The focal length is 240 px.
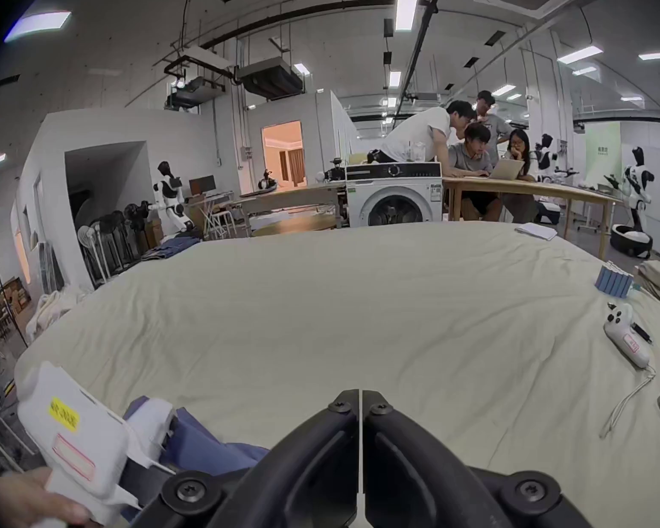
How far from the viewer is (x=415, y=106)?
22.587 ft

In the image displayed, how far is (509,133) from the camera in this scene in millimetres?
1828

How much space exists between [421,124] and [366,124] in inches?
272.73

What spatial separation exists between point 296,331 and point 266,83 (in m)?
5.987

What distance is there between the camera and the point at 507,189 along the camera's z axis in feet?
4.070

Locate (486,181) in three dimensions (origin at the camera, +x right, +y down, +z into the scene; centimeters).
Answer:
(95.6, -54.4, 126.1)

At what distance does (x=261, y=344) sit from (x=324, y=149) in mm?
6347

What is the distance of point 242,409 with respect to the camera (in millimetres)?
241

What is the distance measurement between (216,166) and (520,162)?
639.8cm

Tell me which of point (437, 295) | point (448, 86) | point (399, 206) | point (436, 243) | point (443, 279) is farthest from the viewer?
point (448, 86)

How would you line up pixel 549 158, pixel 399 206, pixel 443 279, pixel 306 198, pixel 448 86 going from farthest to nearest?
pixel 448 86, pixel 549 158, pixel 306 198, pixel 399 206, pixel 443 279

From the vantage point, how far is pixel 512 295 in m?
0.369

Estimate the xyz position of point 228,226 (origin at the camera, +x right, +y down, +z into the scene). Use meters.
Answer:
(-2.039, -0.762, 4.624)

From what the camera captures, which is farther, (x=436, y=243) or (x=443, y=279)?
(x=436, y=243)

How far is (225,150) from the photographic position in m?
5.516

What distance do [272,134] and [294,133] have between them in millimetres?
647

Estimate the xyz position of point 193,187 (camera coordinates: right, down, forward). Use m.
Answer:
(-3.030, -1.722, 4.734)

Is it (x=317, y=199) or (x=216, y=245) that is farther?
(x=317, y=199)

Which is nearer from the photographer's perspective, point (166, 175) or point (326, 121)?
point (166, 175)

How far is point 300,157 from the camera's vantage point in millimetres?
6287

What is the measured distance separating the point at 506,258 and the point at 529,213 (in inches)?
72.02

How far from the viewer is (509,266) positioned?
0.478 m

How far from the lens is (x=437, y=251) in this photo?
0.626 m
